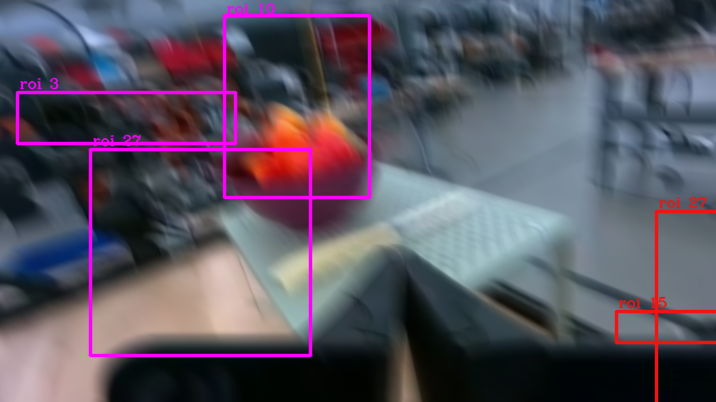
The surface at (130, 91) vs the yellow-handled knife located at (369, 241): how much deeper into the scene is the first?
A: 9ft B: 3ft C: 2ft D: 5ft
D
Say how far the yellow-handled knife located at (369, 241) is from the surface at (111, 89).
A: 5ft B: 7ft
B
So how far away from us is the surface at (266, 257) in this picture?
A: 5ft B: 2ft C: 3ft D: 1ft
D
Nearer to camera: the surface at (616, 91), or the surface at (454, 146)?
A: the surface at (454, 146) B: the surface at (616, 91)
B
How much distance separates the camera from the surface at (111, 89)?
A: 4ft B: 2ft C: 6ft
C
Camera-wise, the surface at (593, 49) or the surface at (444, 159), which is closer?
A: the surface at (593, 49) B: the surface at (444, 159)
B
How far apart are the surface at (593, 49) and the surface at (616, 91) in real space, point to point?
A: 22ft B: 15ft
B
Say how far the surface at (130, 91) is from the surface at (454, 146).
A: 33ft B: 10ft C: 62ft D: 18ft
B
